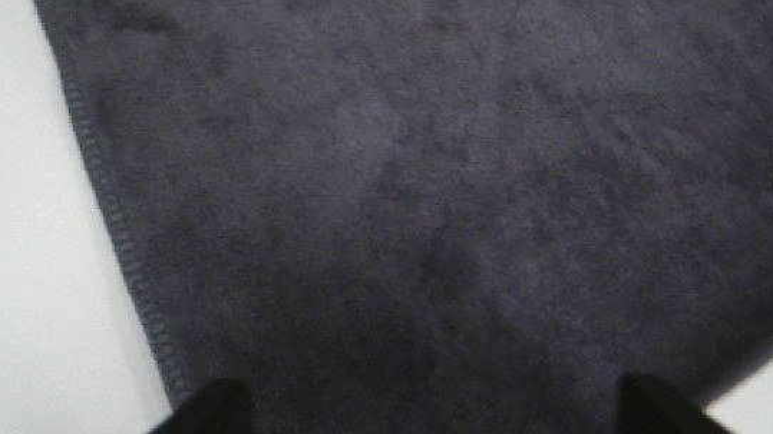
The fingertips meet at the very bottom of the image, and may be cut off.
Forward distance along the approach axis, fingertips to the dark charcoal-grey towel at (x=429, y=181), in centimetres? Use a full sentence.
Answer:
The approach-axis offset between the TCP and the dark charcoal-grey towel at (x=429, y=181) is 11.8 centimetres.
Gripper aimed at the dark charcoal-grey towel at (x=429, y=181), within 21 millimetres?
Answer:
Yes
